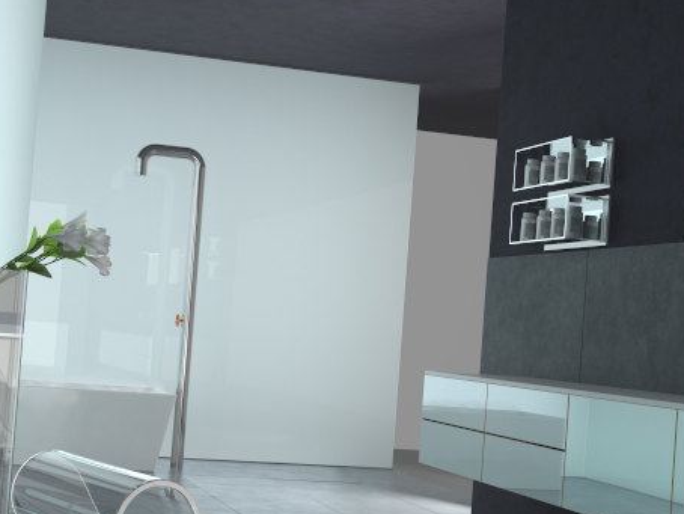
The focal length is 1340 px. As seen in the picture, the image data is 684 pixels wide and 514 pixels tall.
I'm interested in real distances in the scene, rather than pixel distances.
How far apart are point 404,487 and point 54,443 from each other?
118 inches

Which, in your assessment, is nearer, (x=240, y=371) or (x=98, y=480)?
(x=98, y=480)

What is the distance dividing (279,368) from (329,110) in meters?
2.53

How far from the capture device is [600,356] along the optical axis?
7.58 meters

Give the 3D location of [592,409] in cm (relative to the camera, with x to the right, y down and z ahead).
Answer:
(114, 69, 612)

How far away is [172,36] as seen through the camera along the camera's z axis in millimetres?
11840

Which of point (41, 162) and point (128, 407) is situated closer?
point (128, 407)

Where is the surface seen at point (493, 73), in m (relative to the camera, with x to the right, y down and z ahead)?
(1.40, -1.70, 12.50)

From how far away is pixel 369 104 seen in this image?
13.1m

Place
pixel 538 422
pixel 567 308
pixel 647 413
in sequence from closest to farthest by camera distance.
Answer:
1. pixel 647 413
2. pixel 538 422
3. pixel 567 308

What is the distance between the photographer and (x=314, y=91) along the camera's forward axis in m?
12.9

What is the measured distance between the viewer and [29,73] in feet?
27.2

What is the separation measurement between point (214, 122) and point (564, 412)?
271 inches

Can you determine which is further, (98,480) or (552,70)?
(552,70)

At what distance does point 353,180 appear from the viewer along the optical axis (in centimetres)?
1298

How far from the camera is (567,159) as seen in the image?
7.85 meters

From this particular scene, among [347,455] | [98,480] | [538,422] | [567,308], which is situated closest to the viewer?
[98,480]

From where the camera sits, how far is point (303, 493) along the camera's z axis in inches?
412

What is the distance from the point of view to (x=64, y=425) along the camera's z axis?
10.9m

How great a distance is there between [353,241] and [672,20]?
6075mm

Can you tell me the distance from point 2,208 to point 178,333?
4344 mm

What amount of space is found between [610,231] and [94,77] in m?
6.16

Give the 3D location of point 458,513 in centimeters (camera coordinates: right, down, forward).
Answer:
(87, 191, 1000)
